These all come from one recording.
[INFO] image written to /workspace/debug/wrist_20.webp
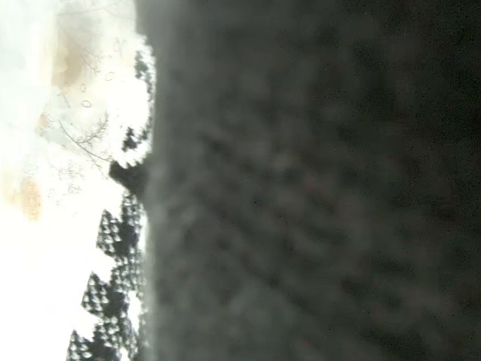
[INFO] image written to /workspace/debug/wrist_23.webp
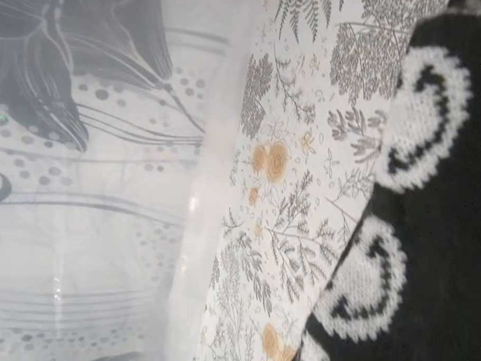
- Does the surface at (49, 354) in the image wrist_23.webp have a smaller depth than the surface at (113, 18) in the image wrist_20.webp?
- nope
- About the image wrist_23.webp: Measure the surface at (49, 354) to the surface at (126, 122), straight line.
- 46.0cm
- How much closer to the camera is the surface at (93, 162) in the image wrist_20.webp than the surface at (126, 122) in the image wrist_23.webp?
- 31.7cm
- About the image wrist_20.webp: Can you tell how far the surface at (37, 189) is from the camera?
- 32.6cm
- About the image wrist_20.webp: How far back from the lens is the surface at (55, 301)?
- 31.9cm
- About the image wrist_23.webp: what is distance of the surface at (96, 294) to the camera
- 70.5cm
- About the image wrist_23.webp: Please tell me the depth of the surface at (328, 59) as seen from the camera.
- 29.3cm
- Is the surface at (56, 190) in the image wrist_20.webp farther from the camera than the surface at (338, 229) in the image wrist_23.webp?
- yep
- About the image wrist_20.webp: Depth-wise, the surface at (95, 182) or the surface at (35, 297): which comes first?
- the surface at (95, 182)
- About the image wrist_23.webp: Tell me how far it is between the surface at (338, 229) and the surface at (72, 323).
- 64.3cm
